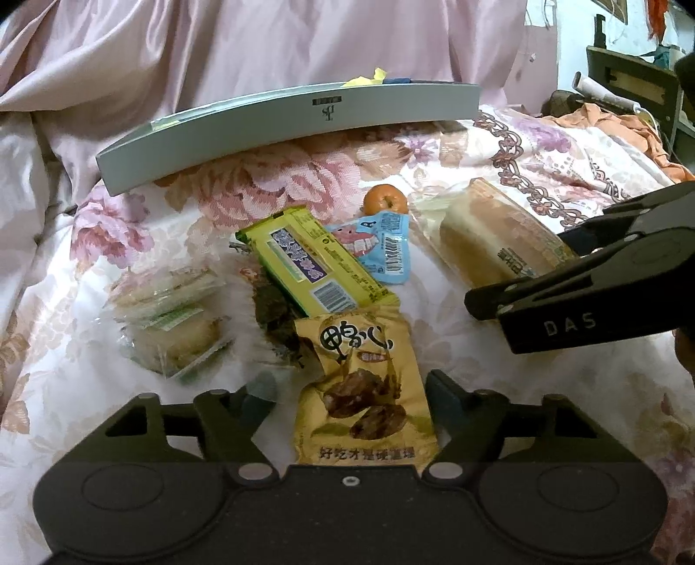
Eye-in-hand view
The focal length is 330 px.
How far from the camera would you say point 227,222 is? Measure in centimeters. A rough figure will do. 26 cm
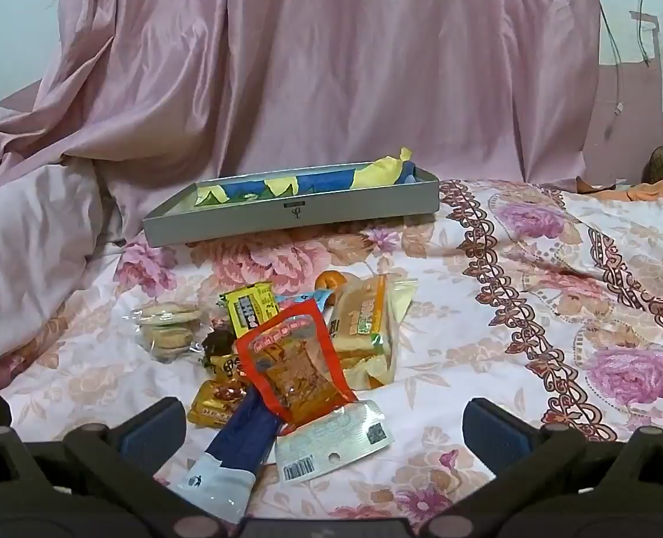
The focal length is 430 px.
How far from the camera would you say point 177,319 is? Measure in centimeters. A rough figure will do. 41 cm
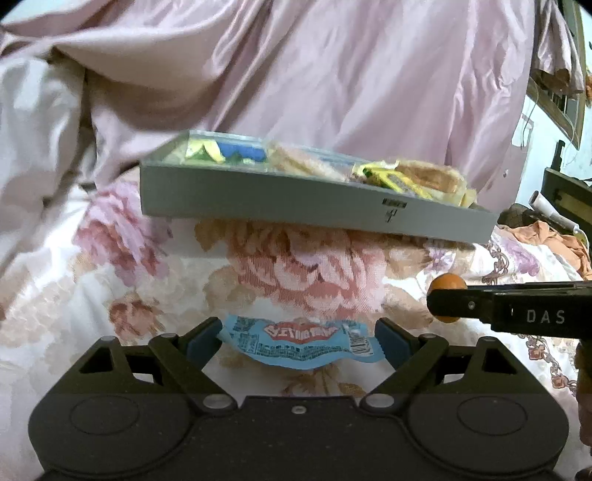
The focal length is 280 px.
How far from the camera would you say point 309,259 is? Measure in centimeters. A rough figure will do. 24 cm
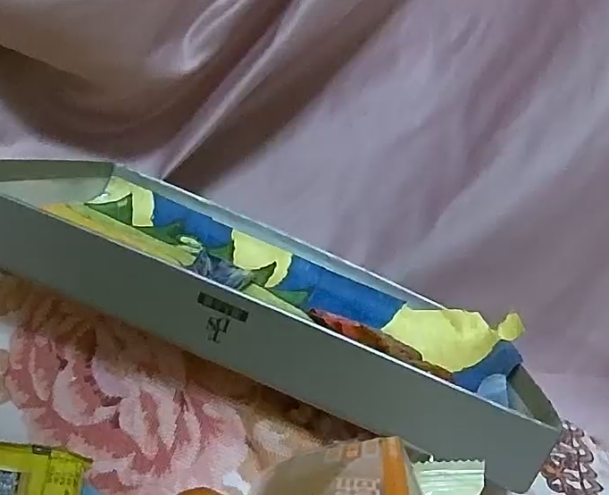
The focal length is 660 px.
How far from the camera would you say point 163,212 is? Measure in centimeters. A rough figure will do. 53 cm
